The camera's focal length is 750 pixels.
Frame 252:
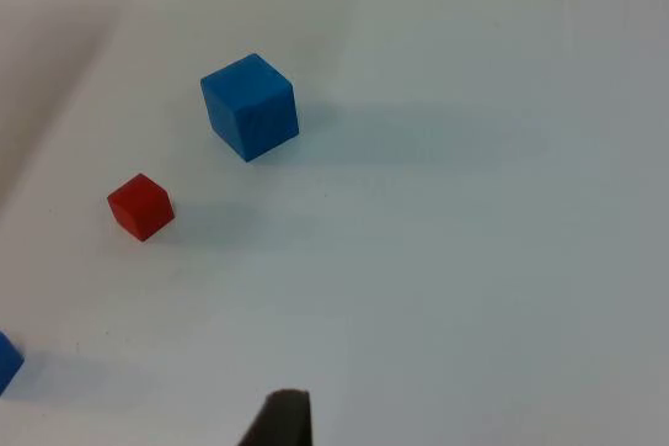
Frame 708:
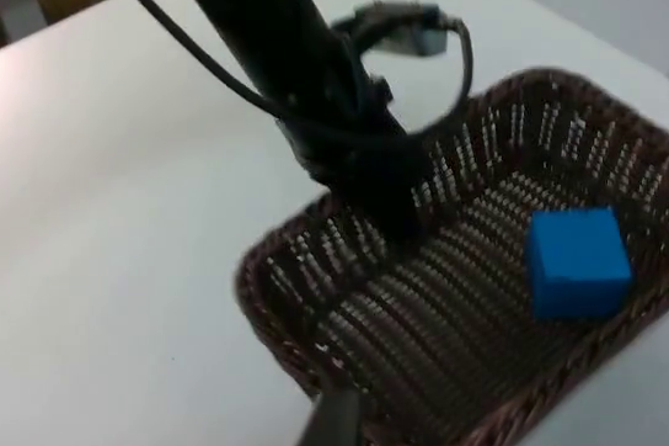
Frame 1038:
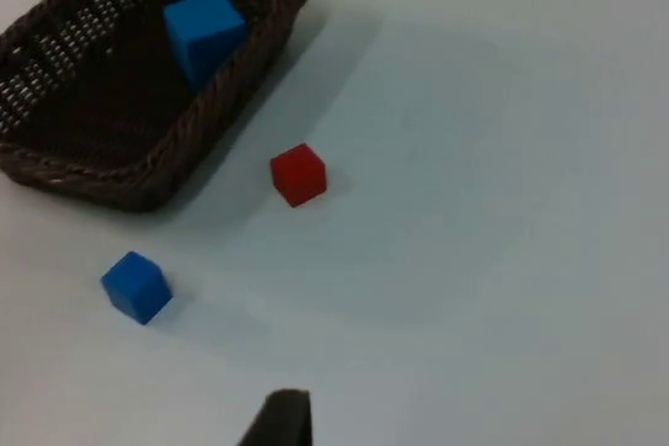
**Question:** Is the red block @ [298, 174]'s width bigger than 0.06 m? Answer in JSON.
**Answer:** {"result": false}

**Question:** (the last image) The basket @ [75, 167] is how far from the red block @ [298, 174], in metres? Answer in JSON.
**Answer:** {"result_m": 0.144}

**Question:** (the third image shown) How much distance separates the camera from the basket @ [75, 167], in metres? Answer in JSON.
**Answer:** {"result_m": 0.481}

